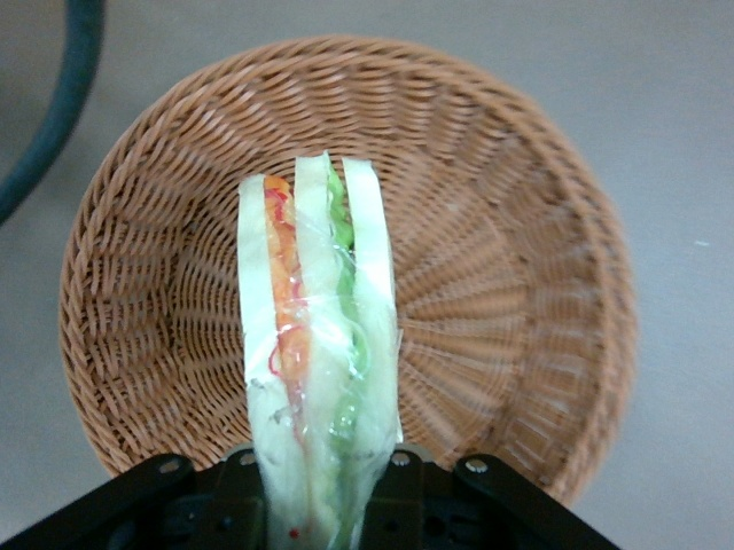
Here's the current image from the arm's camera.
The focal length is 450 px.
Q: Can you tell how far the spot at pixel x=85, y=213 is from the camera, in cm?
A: roughly 22.6 centimetres
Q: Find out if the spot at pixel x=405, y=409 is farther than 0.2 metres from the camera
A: yes
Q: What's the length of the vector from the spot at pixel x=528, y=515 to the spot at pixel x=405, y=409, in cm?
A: roughly 17.6 centimetres
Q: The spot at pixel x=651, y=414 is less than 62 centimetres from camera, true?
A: yes
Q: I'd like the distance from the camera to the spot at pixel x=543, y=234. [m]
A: roughly 0.232 metres
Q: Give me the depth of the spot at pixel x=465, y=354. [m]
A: roughly 0.261 metres
